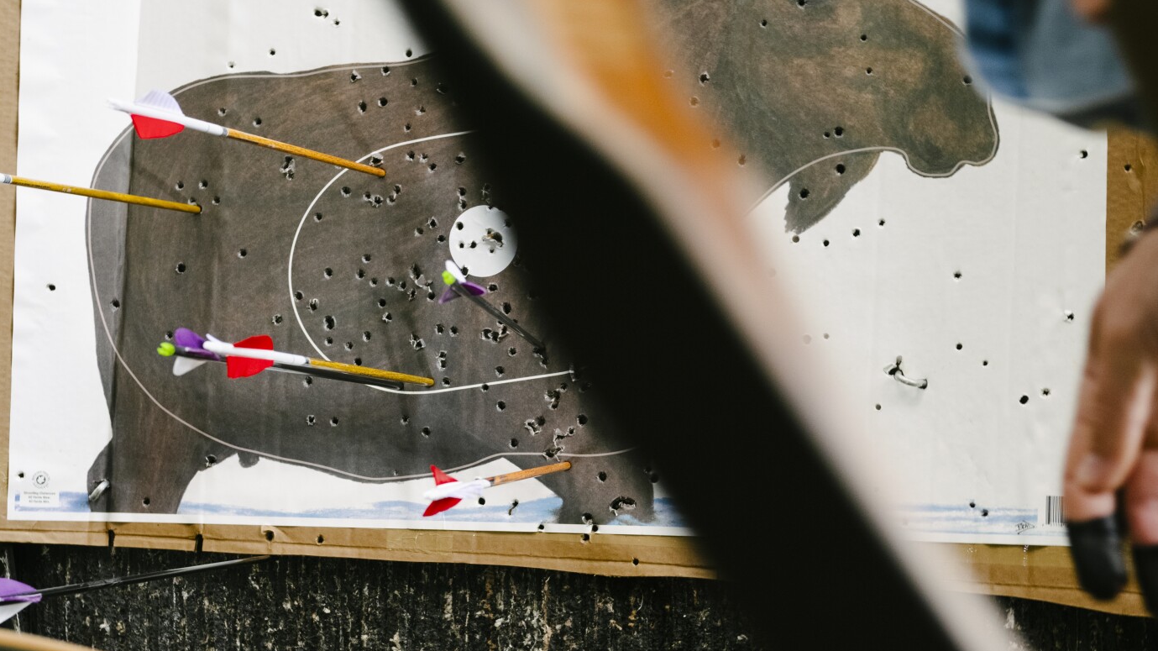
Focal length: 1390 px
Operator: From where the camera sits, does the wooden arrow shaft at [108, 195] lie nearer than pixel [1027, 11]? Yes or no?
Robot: no
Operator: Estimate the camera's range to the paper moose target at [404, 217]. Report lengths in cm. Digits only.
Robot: 129.2
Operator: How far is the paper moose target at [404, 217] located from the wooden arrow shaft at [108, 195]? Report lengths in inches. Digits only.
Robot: 10.4
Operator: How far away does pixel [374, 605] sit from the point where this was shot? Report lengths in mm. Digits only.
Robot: 1287
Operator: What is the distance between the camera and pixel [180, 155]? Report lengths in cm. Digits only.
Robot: 131.6
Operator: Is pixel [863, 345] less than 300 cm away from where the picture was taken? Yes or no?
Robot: yes
